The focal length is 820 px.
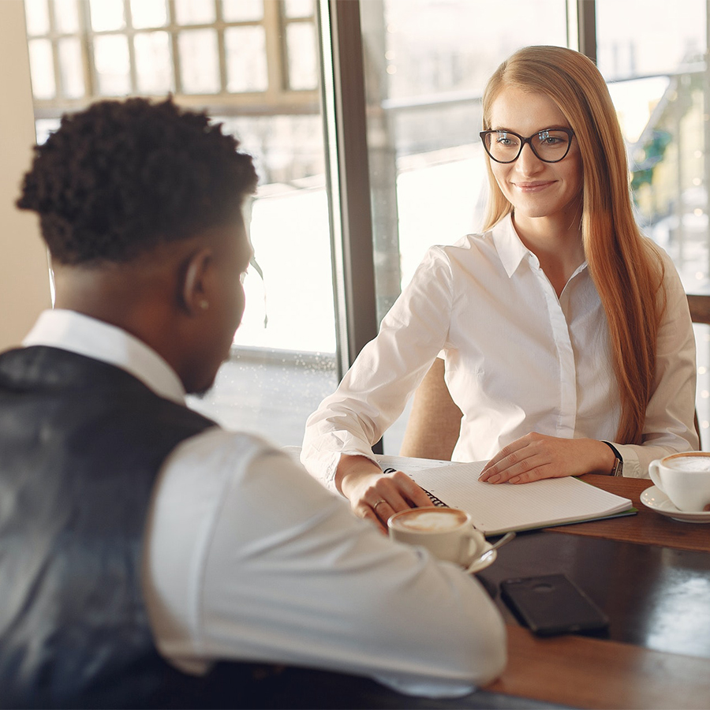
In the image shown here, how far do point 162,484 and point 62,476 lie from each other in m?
0.08

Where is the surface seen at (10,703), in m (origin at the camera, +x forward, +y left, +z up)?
(0.64, 0.27, -0.27)

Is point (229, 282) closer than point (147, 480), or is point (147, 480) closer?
point (147, 480)

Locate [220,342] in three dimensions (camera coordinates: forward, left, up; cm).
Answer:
(84, 14, 1)

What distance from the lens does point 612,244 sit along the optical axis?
175 centimetres

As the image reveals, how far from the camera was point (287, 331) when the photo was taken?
8.50ft

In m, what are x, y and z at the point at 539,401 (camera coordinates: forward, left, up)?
(1.74, -0.39, -0.10)

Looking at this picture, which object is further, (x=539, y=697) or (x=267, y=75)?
(x=267, y=75)

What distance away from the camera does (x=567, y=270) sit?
71.1 inches

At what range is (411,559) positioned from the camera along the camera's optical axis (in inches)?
28.2

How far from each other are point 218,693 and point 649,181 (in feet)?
12.3

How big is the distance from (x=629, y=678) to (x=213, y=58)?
2059 mm

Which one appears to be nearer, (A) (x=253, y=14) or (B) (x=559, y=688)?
(B) (x=559, y=688)

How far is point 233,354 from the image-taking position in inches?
97.0

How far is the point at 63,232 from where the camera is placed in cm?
75

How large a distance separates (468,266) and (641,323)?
0.39m

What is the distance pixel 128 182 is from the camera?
722mm

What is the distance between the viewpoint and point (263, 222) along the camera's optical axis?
2.51m

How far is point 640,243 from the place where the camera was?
179cm

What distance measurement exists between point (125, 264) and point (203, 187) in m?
0.10

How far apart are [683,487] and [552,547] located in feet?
0.72

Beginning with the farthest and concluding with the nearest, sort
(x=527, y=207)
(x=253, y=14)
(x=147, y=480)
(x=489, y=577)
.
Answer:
1. (x=253, y=14)
2. (x=527, y=207)
3. (x=489, y=577)
4. (x=147, y=480)

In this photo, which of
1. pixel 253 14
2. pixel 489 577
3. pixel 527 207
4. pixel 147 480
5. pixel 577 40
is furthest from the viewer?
pixel 577 40
